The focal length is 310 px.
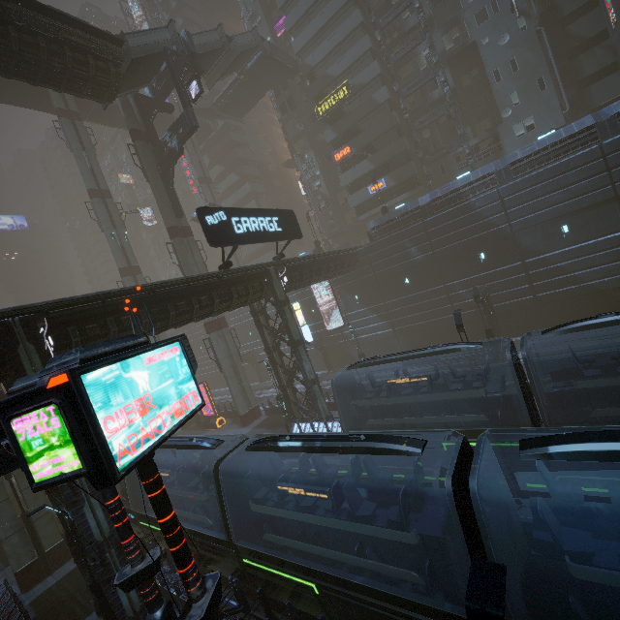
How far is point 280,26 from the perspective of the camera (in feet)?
143

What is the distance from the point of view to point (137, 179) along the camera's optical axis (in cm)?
6862

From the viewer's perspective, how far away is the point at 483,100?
3666cm

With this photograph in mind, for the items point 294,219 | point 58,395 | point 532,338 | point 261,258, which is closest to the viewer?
point 58,395

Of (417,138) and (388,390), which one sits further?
(417,138)

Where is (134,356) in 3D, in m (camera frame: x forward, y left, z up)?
(4.85, 2.75, -0.72)

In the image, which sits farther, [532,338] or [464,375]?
[532,338]

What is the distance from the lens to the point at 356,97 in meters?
37.5

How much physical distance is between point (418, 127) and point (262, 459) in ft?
125

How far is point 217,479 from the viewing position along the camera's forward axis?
11.2m

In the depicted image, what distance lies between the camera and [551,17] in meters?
29.9

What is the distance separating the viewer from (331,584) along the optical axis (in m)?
8.37

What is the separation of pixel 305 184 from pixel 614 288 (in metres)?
36.6

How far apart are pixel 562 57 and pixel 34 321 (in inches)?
1875

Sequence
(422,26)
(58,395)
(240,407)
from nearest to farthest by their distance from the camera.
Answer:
(58,395), (240,407), (422,26)

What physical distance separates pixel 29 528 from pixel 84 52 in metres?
28.6

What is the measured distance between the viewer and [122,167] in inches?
2872

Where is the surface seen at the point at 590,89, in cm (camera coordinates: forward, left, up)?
(2962, -2680, 2106)

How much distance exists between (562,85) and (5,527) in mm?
53145

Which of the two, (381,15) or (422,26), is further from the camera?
(381,15)

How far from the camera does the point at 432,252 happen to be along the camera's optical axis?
2775 centimetres

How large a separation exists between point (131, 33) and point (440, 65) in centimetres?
2943

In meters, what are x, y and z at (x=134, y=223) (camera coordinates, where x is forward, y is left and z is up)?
(78.88, 44.74, 22.06)
